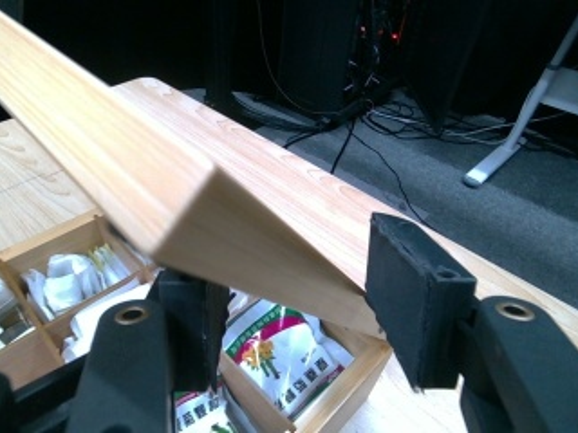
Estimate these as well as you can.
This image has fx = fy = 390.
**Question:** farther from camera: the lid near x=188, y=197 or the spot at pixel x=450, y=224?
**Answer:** spot at pixel x=450, y=224

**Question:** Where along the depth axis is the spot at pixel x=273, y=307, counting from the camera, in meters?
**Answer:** 0.255

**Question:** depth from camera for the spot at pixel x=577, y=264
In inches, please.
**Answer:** 52.9

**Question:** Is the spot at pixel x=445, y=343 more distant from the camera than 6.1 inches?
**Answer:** no

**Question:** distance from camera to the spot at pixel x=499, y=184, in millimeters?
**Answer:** 1643

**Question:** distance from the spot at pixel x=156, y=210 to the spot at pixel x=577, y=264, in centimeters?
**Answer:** 162.3

